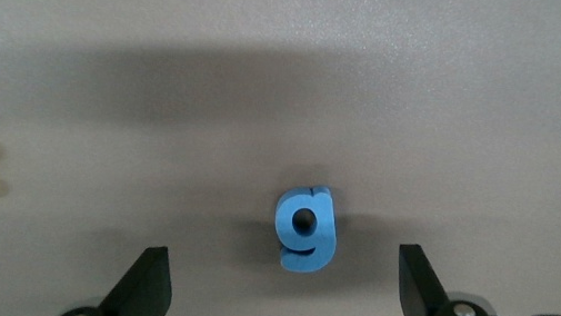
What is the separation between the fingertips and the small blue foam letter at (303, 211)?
The small blue foam letter at (303, 211) is 0.8 in away.
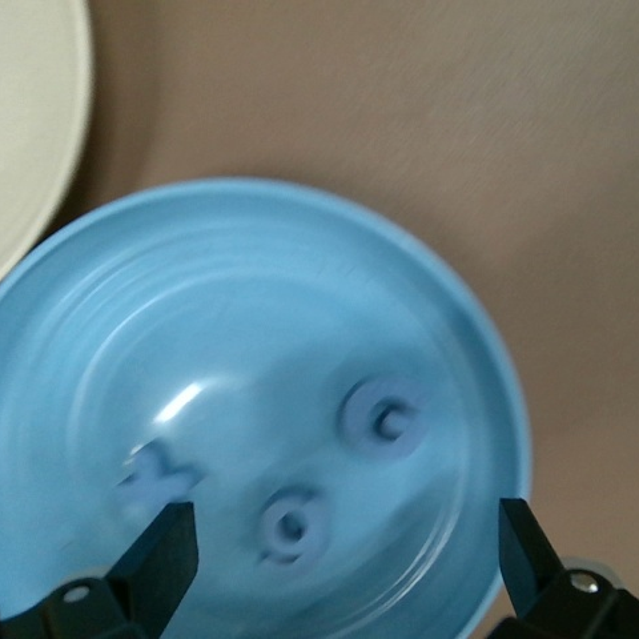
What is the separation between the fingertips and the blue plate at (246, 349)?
The blue plate at (246, 349) is 2.7 in away.
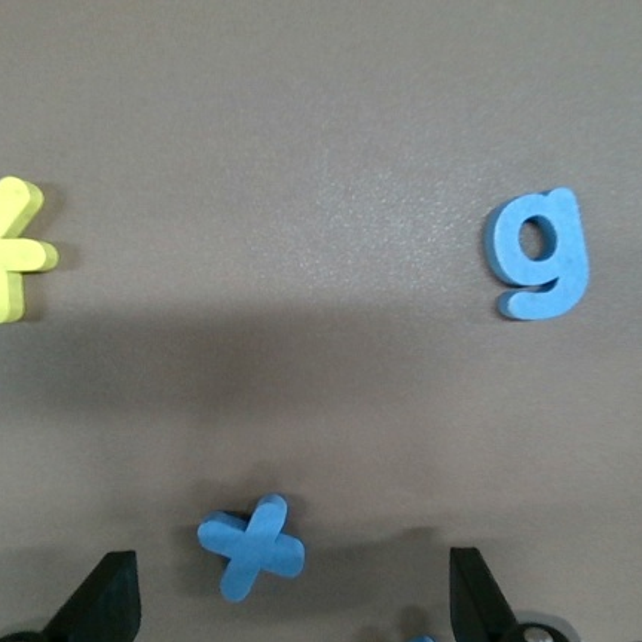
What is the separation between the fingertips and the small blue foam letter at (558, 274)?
The small blue foam letter at (558, 274) is 4.3 in away.
